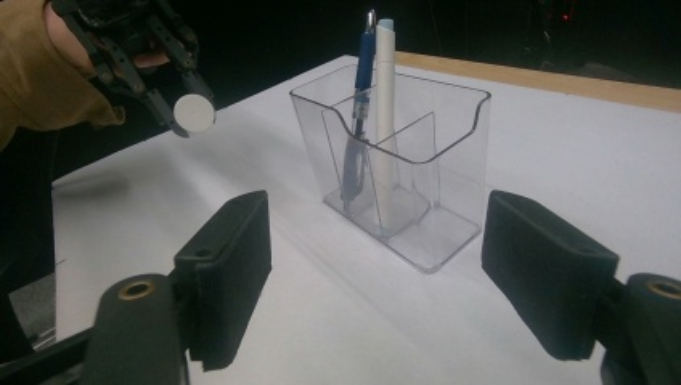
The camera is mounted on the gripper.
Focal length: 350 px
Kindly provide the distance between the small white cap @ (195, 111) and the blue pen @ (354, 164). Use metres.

Roughly 0.138 m.

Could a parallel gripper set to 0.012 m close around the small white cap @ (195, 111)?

no

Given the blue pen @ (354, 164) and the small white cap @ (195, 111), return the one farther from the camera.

Looks like the small white cap.

